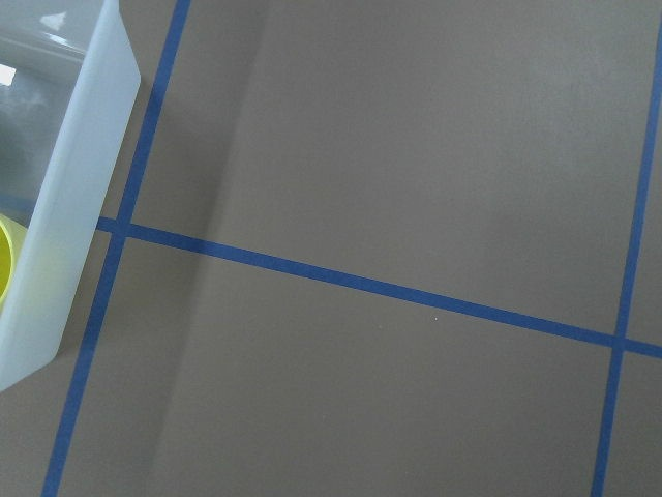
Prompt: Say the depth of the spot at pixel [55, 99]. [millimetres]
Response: approx. 344mm

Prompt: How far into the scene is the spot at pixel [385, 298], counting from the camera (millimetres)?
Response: approx. 366mm

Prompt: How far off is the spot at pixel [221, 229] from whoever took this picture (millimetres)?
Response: approx. 353mm

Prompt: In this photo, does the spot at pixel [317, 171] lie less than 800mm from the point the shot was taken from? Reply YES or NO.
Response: YES

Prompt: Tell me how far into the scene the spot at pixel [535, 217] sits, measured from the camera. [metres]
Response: approx. 0.388m

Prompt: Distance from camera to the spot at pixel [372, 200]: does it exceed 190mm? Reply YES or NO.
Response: YES

